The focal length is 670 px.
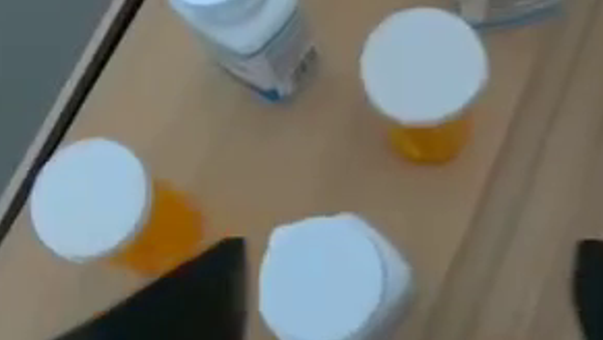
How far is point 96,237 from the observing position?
24.6 cm

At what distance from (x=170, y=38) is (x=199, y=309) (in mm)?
273

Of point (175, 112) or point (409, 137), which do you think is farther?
point (175, 112)

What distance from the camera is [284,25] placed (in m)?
0.267

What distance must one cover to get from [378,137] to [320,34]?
61 millimetres

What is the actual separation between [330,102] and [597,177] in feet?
0.450

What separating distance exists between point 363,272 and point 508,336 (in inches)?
5.54

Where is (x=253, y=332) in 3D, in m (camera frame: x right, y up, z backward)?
(-0.019, -0.069, -0.289)

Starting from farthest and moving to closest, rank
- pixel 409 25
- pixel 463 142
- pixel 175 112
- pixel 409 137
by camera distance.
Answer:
pixel 175 112 > pixel 463 142 > pixel 409 137 > pixel 409 25

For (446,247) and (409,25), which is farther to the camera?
(446,247)

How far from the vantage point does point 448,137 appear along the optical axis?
267 millimetres

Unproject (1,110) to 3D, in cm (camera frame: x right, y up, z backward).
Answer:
(-56.3, 11.2, -132.0)

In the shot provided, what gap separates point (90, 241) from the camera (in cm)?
24.6

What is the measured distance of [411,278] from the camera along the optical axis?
27.8cm

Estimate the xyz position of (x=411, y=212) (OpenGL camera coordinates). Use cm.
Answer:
(4.8, -1.8, -28.9)

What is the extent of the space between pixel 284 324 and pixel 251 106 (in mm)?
141

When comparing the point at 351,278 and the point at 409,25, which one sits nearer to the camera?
the point at 351,278

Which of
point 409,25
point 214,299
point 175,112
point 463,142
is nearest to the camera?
point 214,299

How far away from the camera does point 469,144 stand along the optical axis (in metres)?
0.292

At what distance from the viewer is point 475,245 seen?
32.3 centimetres

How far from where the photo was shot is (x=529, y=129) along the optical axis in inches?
13.12

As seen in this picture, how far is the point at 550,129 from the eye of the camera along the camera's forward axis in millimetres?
331

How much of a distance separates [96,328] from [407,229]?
222 millimetres
